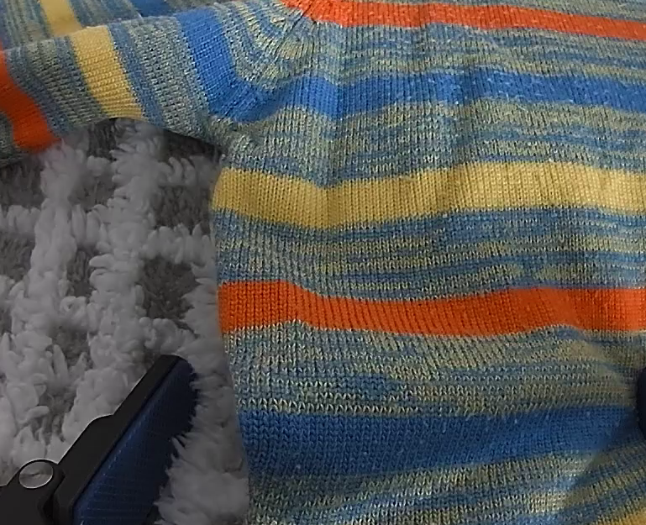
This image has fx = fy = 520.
how much farther the point at <182, 184> is than the point at <155, 476> (metres) ... 0.027
the point at <22, 429>–the point at <155, 476> distance (metres) ... 0.038
lens-to-point at <449, 78> distance (metres) ... 0.114
